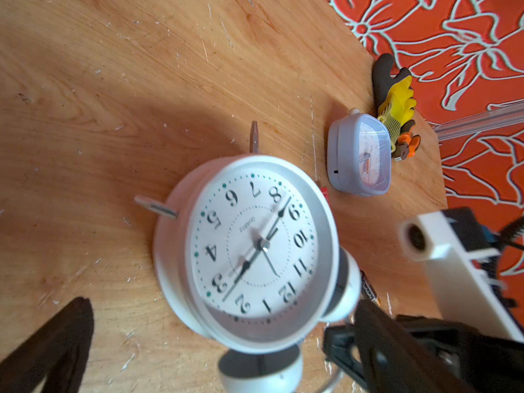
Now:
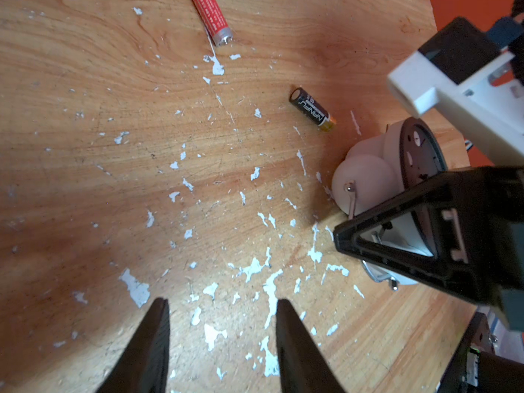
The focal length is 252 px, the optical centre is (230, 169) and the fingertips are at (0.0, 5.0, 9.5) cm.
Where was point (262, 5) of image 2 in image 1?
[347, 207]
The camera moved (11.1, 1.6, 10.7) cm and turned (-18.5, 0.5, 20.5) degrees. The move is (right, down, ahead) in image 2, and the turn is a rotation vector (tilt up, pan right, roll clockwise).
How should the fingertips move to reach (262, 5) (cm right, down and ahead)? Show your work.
In image 1: (347, 207)
Lens distortion: small
Corrected for the turn = (347, 207) rotated by (18.5, -0.5, -20.5) degrees = (339, 82)
Disparity in x = 339 - 262 = 77 px
Pixels from centre = 339 - 230 = 109 px
Depth = (focal length * move right - pixels from centre * move ahead) / disparity = (252 * 11.1 - 109 * 10.7) / 77 = (2797.2 - 1166.3) / 77 = 1630.9 / 77 = 21.2 cm
Right of the camera: about 2.7 cm
Down from the camera: about -13.0 cm
Offset = (right, down, depth) - fingertips = (2.7, -13.0, 21.2) - (0.0, 5.0, 9.5) = (2.7, -18.0, 11.7) cm
Would the fingertips close on that exact spot? no
